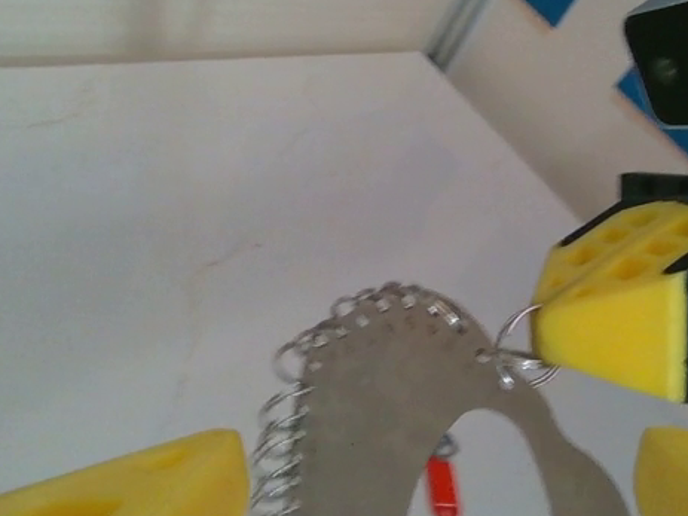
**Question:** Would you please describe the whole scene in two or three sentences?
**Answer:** A curved plate with many small rings threaded along its edge is in view above a pale surface, and a gripper finger is beside one of the rings. Another small item with a ring is partly visible through the opening in the plate. A wall with a few square patches can be seen in the background.

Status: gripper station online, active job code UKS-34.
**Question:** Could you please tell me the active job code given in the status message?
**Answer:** UKS-34

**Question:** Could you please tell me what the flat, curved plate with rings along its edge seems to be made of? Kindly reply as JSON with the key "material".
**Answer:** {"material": "metal"}

**Question:** what's the in-plane offset to the spot near <445, 491> from the tool tip's line
Report lengths in mm. Answer in JSON. Positive means right and up.
**Answer:** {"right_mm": 6, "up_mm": -257}

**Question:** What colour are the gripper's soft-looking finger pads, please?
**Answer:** Yellow

